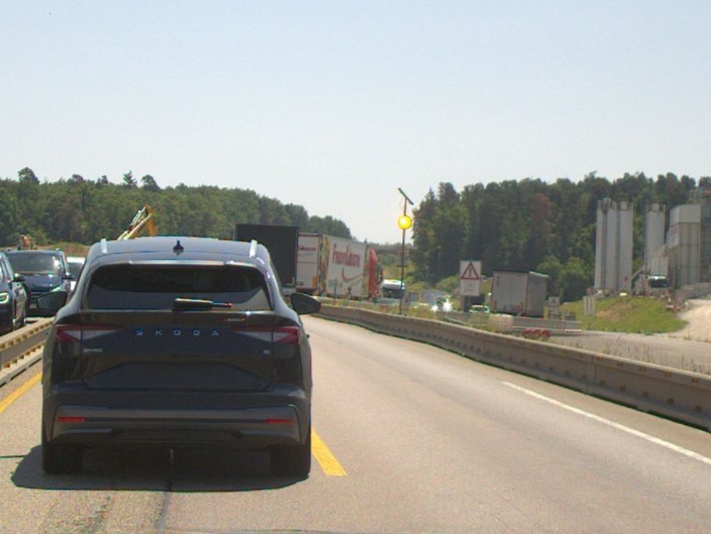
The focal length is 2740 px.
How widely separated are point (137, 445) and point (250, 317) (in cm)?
107

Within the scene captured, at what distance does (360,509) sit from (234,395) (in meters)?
1.19

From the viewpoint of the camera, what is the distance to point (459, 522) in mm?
15759

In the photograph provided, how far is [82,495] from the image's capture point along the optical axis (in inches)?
670

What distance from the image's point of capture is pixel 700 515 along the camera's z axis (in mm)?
16744

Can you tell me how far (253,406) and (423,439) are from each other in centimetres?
570

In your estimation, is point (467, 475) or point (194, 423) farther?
point (467, 475)

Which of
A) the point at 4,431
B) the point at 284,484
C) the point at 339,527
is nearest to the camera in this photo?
the point at 339,527

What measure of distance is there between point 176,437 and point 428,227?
175 ft

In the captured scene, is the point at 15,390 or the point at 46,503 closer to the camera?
the point at 46,503

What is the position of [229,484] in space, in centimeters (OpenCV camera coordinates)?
(-82, 140, 1781)

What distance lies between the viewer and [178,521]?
1540cm

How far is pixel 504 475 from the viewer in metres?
19.1

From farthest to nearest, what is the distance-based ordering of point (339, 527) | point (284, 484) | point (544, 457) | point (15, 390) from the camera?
point (15, 390), point (544, 457), point (284, 484), point (339, 527)

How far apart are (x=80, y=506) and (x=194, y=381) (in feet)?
4.02

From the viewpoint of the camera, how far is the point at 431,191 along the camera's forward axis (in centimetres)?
7003

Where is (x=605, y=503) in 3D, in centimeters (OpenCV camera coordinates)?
(152, 143, 1681)

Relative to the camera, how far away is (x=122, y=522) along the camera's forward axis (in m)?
15.3

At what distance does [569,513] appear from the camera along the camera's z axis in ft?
54.3

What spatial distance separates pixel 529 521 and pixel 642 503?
1530 mm

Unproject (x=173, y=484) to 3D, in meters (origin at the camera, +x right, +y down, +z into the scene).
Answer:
(-1.18, 1.41, 17.81)

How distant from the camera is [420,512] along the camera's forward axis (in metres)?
16.3

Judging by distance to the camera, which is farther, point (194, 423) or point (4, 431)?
point (4, 431)
